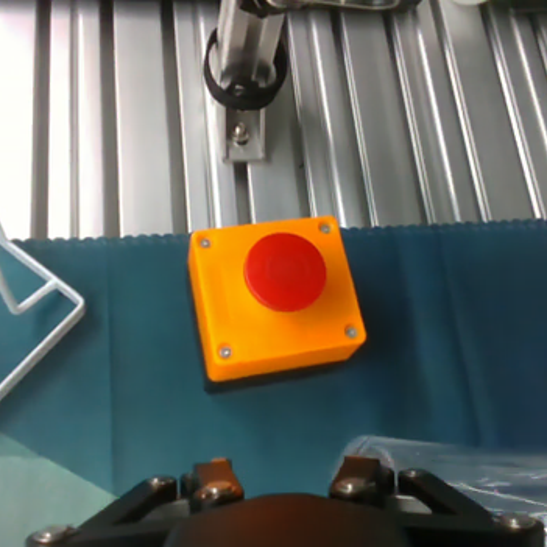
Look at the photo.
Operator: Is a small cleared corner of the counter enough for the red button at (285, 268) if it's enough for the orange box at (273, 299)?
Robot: yes
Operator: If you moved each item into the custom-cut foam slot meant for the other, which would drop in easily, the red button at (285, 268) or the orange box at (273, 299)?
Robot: the red button
